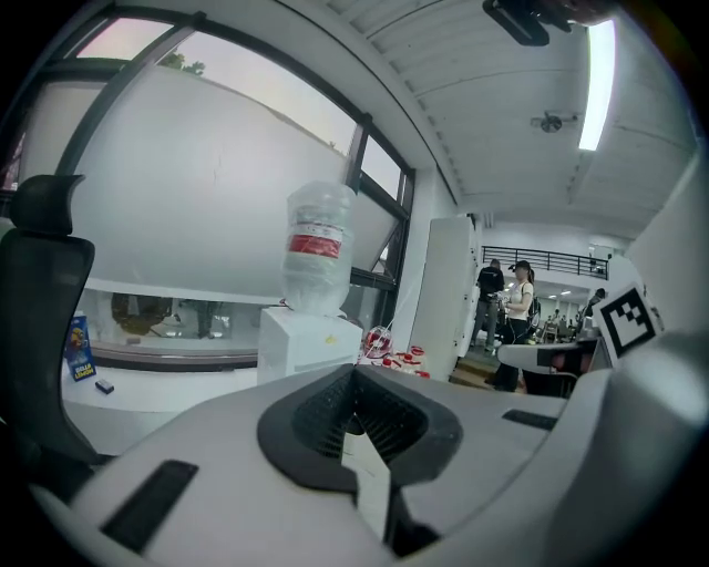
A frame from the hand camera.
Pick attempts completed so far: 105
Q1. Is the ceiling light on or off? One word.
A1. On

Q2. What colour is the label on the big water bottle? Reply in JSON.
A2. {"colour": "red"}

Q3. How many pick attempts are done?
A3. 105 pick attempts

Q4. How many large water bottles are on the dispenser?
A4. Just one

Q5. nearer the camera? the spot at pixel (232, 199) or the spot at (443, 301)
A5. The spot at pixel (232, 199).

